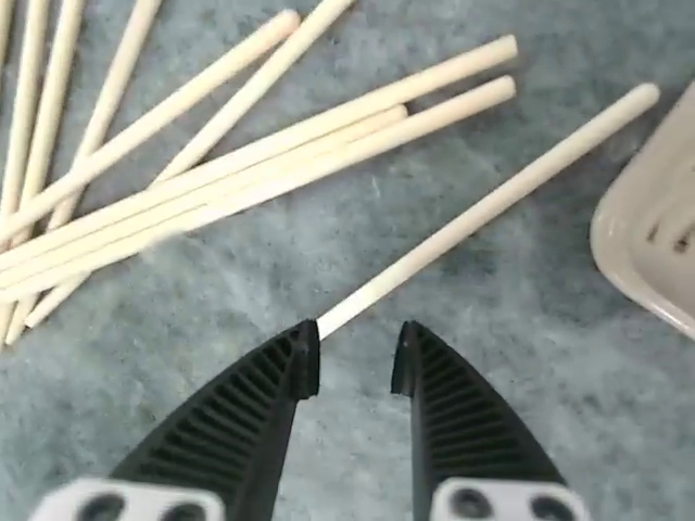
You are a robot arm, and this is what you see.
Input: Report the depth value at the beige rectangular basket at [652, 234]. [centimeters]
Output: roughly 12.8 cm
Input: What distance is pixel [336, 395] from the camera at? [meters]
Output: roughly 0.164 m
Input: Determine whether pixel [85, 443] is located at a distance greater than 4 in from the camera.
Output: yes
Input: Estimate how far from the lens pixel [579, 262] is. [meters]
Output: roughly 0.136 m
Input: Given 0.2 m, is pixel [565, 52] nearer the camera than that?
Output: yes
